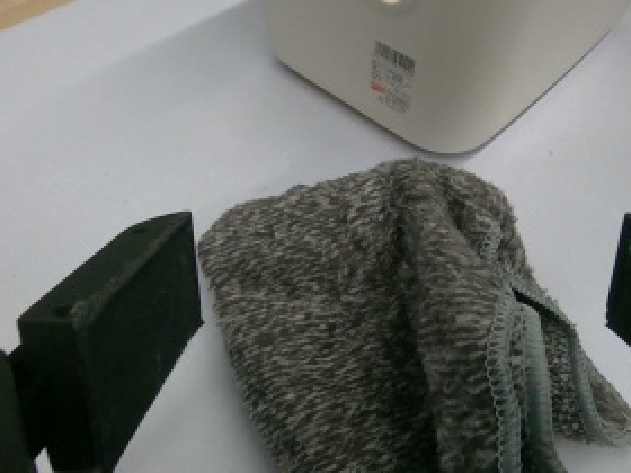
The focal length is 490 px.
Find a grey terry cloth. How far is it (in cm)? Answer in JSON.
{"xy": [361, 357], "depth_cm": 17.3}
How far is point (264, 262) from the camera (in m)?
0.20
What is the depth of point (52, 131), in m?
0.29
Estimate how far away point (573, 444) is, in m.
0.18
